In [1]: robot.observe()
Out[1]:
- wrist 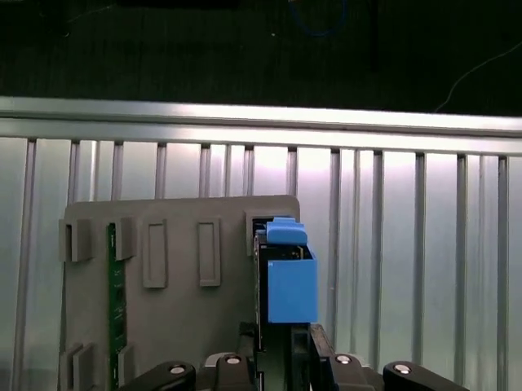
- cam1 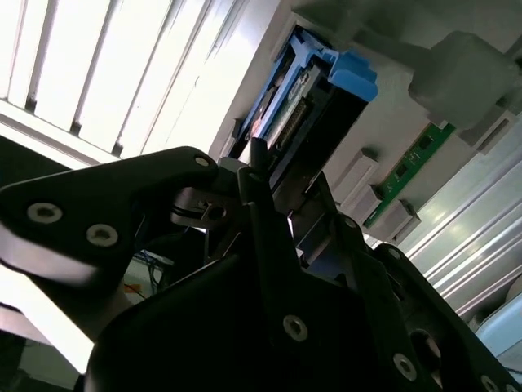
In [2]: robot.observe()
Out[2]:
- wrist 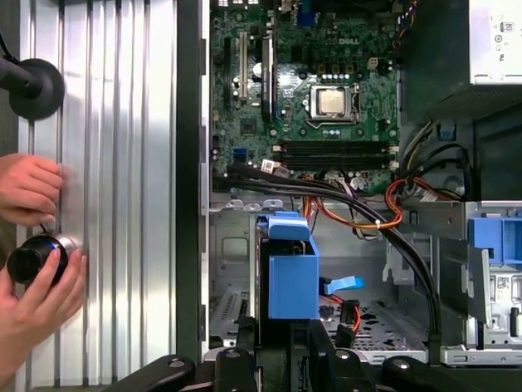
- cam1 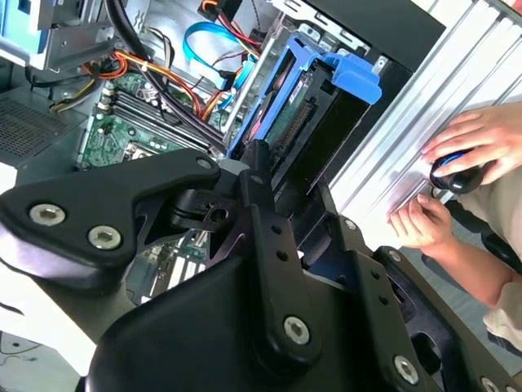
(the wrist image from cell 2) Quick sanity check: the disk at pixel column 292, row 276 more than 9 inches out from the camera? No.
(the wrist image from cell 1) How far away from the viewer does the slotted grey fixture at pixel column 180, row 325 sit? Depth: 11.0 inches.
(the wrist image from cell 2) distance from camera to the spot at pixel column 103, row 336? Roughly 17.6 inches from the viewpoint.
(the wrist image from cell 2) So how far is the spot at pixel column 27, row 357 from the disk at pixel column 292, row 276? Just about 19.1 inches.
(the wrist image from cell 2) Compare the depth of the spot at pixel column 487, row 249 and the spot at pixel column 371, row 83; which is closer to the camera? Should be the spot at pixel column 487, row 249.
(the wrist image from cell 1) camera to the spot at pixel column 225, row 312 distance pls Roughly 11.1 inches.
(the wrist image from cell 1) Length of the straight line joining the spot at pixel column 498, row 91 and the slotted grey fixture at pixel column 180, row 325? I'd say 53.2 inches.
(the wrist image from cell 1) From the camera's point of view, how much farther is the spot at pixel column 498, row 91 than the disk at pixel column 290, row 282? About 39.9 inches further away.
